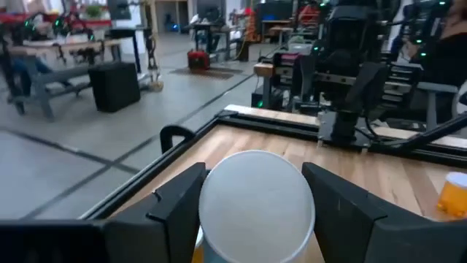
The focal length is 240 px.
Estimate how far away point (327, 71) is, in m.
0.34
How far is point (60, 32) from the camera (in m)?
3.15
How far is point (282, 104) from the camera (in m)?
2.52
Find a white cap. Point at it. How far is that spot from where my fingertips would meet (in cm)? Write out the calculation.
Where the fingertips would meet: pixel (256, 174), depth ≈ 11.0 cm
White cap: pixel (257, 204), depth ≈ 9.2 cm
Forward = object depth - fingertip depth = 9.2 - 11.0 = -1.8 cm
Right of the fingertips ≈ -0.1 cm
Down from the fingertips ≈ 0.8 cm
Straight-line distance = sqrt(forward^2 + right^2 + down^2) = sqrt((-1.8)^2 + (-0.1)^2 + 0.8^2) = 2.0 cm
